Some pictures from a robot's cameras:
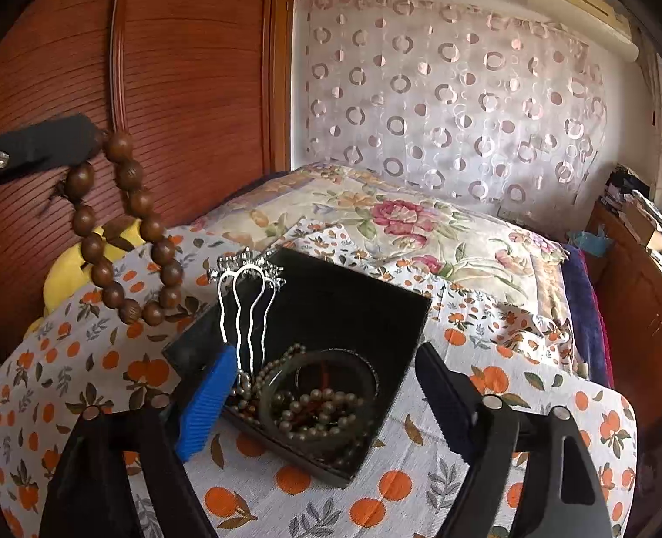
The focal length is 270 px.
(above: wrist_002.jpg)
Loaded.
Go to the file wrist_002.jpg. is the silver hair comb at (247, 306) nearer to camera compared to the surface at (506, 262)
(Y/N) Y
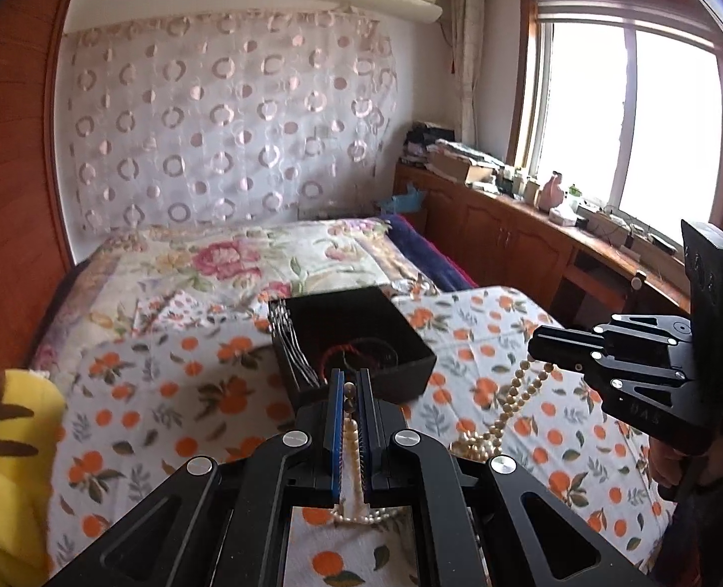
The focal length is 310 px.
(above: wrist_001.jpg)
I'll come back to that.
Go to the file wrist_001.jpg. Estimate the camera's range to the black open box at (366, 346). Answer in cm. Roughly 33.3 cm from the viewpoint.
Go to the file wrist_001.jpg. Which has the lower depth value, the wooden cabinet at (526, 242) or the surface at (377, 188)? The closer one is the wooden cabinet at (526, 242).
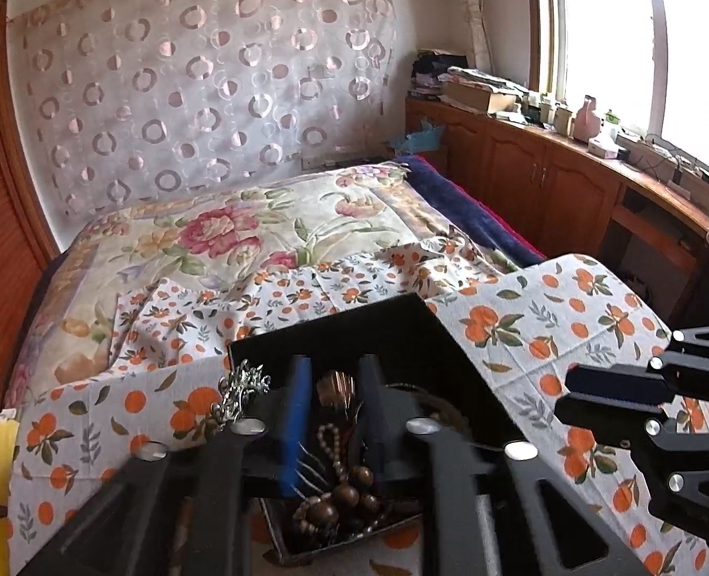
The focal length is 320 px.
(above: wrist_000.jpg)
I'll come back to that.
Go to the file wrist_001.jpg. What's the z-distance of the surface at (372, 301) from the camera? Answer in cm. Approximately 35.4 cm.
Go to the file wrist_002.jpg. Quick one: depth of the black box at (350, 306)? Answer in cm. Approximately 20.0 cm.
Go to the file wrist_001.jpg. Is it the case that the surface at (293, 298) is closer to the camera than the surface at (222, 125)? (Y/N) Y
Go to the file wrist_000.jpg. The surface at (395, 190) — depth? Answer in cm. Looks like 114.8 cm.
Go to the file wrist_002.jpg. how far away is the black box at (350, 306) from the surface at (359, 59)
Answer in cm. They're about 204.8 cm apart.
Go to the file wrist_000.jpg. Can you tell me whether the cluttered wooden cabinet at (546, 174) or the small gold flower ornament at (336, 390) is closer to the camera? Should be the small gold flower ornament.
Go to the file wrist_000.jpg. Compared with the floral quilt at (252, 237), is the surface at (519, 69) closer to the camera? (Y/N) N
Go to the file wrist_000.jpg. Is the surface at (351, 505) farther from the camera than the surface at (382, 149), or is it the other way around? The surface at (382, 149) is further.
